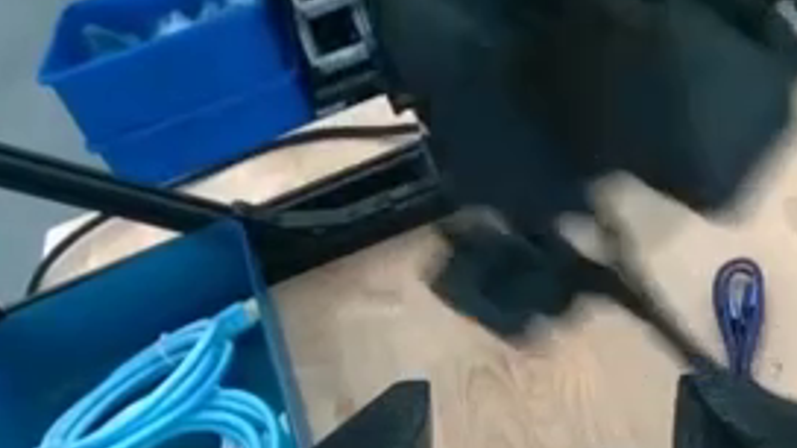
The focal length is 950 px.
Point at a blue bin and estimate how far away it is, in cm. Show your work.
Position in the image: (124, 89)
Endpoints: (54, 87), (271, 6)
Apparent size = sqrt((271 - 54)^2 + (87 - 6)^2) = 232 px
Actual size: about 53.7 cm
Depth = focal length * actual size / apparent size = 950 * 53.7 / 232 = 219.9 cm
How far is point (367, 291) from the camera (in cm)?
63.8
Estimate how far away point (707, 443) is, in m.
0.093
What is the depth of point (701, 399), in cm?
9.8
